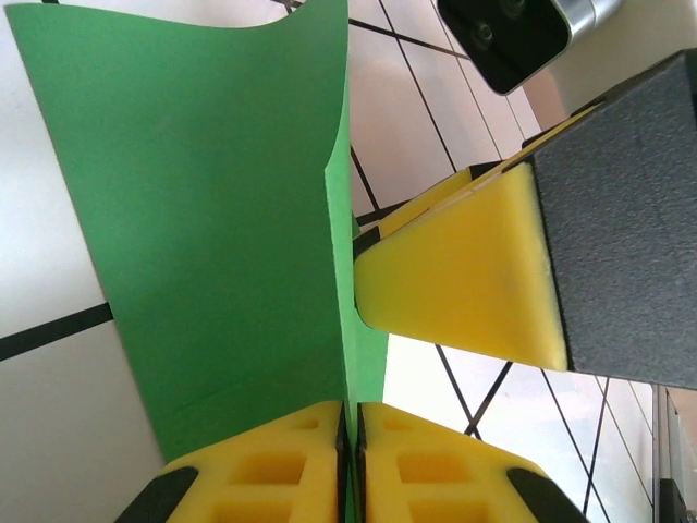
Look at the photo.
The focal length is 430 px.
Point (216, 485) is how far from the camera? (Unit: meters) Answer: roughly 0.060 meters
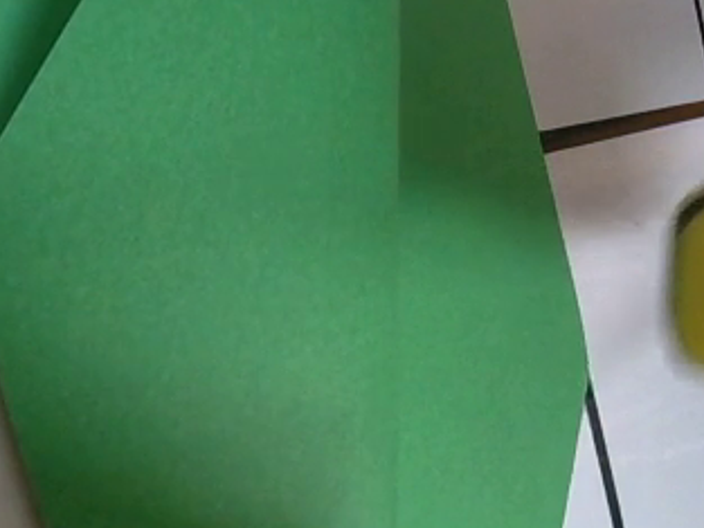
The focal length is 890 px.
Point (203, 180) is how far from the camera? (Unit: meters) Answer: roughly 0.087 meters
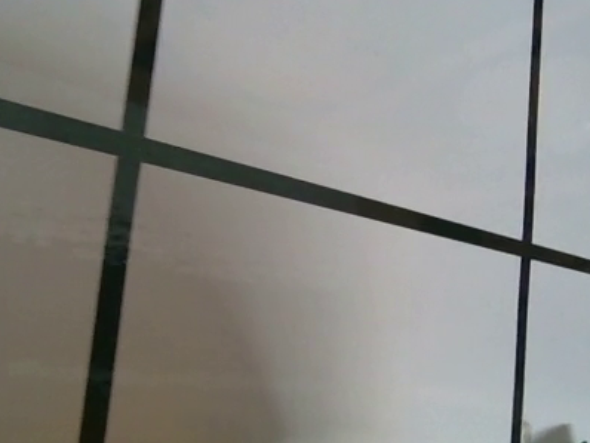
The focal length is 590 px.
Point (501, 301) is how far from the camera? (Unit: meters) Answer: roughly 0.137 meters
